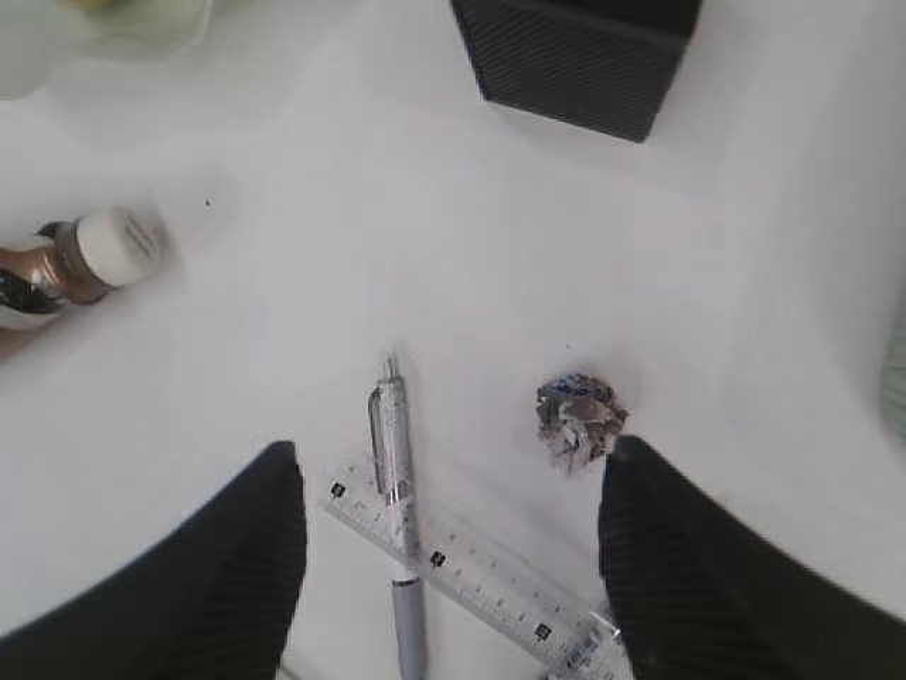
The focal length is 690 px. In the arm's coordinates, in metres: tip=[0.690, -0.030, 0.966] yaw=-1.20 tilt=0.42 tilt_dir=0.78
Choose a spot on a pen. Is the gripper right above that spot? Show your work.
Pen: at (388, 417)
Going straight down, the gripper lands at: (512, 354)
Error right in the picture: about -0.052 m
Error up in the picture: about -0.026 m
Picture right, in the arm's axes = (cos(yaw), sin(yaw)) = (cos(-1.20), sin(-1.20)) = (0.362, -0.932)
Picture up, in the arm's axes = (-sin(yaw), cos(yaw)) = (0.932, 0.362)
Move = error right * picture right + error up * picture up = -0.052 * (0.362, -0.932) + (-0.026) * (0.932, 0.362) = (-0.043, 0.039) m
Target = tip + move = (0.690, -0.030) + (-0.043, 0.039) = (0.647, 0.009) m
Length of the move = sqrt((-0.043)^2 + 0.039^2) = 0.058 m
Lined up (within 0.02 m)? 0.058 >= 0.02, so no
